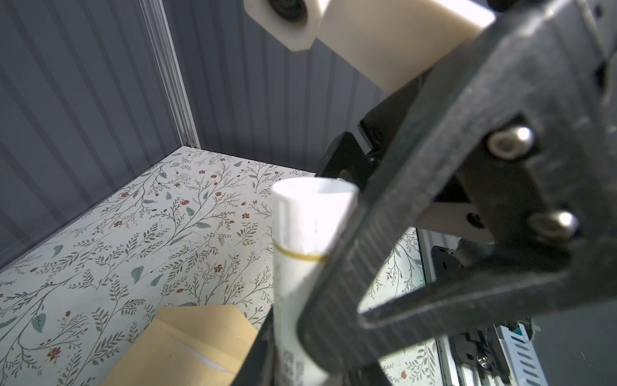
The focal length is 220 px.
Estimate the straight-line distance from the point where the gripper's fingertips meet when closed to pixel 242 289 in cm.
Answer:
31.3

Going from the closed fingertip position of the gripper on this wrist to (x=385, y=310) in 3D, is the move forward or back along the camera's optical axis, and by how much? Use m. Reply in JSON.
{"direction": "back", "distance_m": 0.036}

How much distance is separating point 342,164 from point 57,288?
0.50m

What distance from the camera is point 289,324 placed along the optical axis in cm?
6.3

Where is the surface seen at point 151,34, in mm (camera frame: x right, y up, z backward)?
(-395, 373, -542)

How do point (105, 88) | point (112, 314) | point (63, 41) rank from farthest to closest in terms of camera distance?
point (105, 88) → point (63, 41) → point (112, 314)

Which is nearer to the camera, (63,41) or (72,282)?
(72,282)

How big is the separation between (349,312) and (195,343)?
0.35 meters

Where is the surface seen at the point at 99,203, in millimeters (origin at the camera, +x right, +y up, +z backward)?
(-496, -22, -512)

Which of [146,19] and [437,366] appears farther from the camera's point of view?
[146,19]

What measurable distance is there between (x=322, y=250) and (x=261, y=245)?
400 millimetres

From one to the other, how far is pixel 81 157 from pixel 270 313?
2.015 feet

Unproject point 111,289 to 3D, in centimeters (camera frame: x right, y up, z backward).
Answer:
(-32.1, -14.6, -35.0)

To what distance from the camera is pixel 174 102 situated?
2.113 feet

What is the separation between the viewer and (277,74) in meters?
0.54

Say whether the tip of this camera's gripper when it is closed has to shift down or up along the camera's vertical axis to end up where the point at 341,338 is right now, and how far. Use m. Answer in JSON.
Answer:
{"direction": "up", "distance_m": 0.017}

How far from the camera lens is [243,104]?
614mm

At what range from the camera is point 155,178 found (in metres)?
0.56

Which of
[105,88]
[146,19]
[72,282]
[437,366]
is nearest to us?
[437,366]

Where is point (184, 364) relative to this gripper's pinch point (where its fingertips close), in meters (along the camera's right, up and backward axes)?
(-0.164, -0.161, -0.193)

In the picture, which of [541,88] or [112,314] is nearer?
[541,88]

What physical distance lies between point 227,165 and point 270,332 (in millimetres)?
608

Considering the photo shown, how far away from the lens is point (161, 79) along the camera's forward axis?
1.967 feet

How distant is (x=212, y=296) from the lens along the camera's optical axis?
357 mm

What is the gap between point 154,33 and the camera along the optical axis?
0.54 meters

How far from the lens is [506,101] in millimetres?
44

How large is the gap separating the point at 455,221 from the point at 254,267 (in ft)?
1.19
